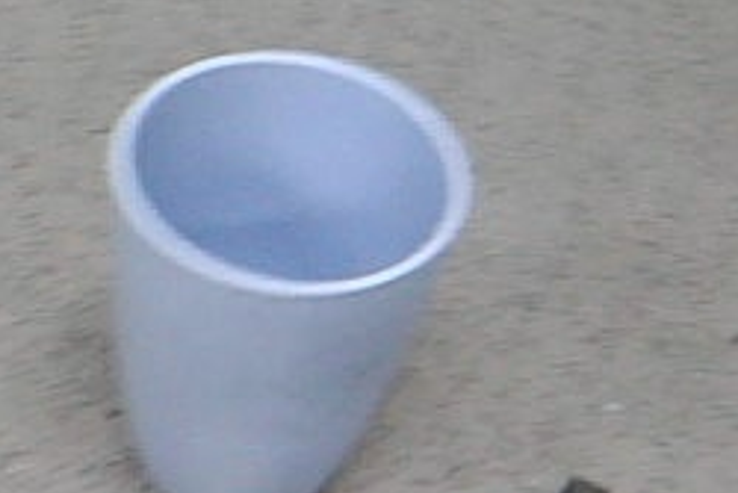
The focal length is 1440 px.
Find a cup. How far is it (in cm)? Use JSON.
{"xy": [293, 190], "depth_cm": 36.7}
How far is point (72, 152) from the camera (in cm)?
47.4
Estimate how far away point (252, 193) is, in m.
0.368
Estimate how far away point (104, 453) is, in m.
0.395
